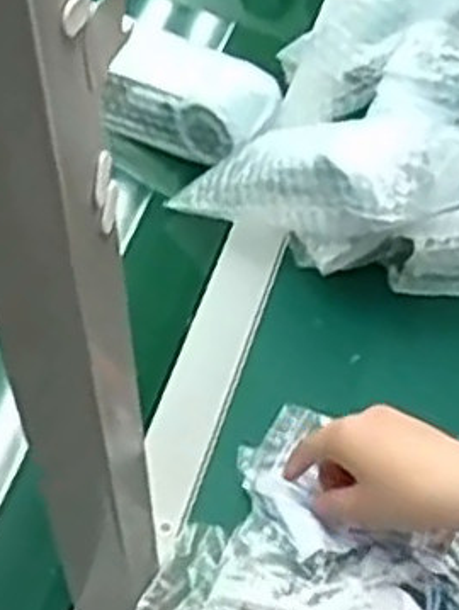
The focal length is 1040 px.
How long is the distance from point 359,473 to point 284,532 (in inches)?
2.65

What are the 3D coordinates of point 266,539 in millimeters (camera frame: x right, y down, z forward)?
(20, 132, 583)

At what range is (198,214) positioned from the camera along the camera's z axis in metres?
0.745

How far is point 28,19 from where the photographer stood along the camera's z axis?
10.33 inches

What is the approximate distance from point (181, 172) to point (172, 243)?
74 millimetres

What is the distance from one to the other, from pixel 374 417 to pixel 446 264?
0.148m

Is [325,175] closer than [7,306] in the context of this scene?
No

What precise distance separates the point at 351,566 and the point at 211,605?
0.082 metres

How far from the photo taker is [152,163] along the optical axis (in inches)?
32.59

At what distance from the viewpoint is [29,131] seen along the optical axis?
292 millimetres

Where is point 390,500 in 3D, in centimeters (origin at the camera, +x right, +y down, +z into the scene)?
(8.2, 10.0, 53.4)

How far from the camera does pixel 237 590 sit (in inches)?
21.85

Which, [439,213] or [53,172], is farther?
[439,213]

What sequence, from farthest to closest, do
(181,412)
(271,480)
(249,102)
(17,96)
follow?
(181,412) > (249,102) > (271,480) > (17,96)

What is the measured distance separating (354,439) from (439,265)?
165mm

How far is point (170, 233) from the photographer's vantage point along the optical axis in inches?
30.32

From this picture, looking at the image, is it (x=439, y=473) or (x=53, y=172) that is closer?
(x=53, y=172)

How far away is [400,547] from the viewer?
0.589 metres

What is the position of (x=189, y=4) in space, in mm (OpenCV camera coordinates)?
(-40, -301, 1046)

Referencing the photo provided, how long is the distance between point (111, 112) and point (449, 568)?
43.5cm

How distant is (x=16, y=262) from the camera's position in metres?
0.340

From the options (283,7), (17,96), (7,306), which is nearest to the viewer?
(17,96)

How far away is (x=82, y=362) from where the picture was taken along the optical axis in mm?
374
